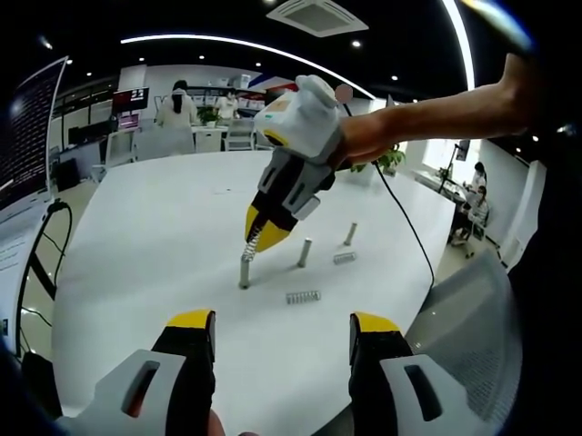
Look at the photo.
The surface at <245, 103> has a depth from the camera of 188 inches.
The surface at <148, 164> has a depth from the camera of 29 inches.
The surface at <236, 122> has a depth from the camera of 106 inches.
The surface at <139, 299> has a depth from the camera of 8 inches.
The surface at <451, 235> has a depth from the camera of 93 inches.
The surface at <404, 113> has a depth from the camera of 7 inches.
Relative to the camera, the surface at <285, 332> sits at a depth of 9 inches.
